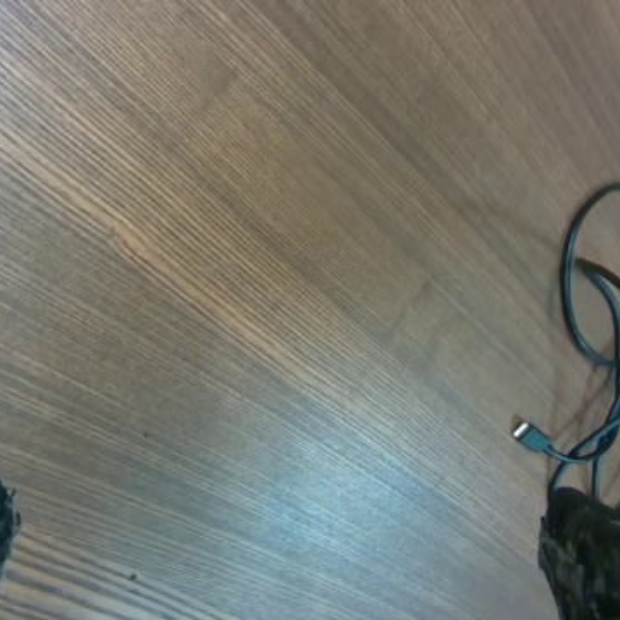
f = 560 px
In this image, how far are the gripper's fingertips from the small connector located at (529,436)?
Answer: 0.370 meters
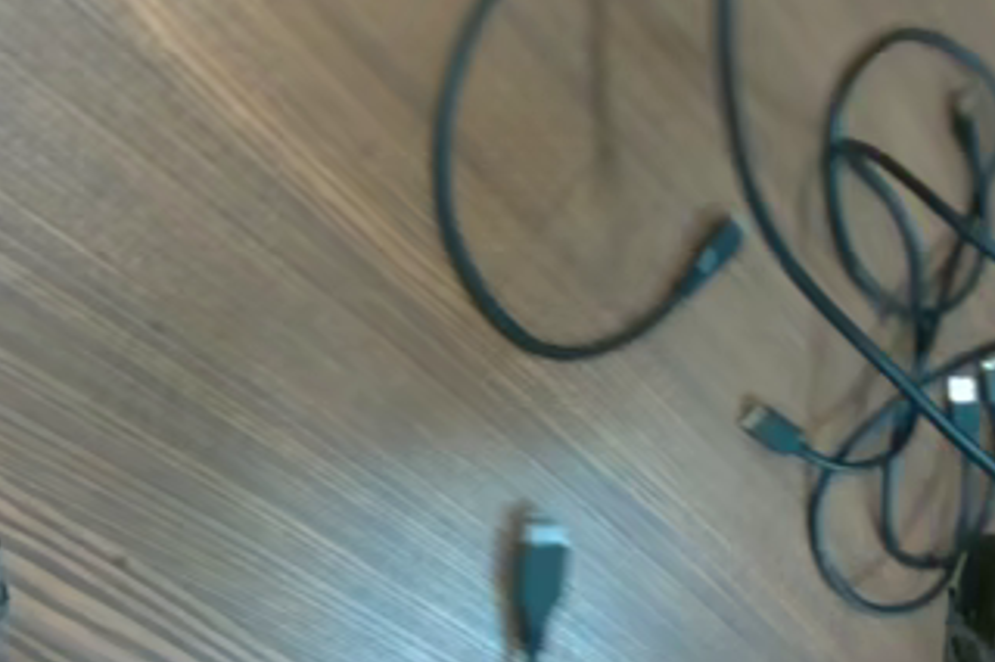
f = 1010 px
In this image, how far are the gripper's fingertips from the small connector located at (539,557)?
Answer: 0.316 meters
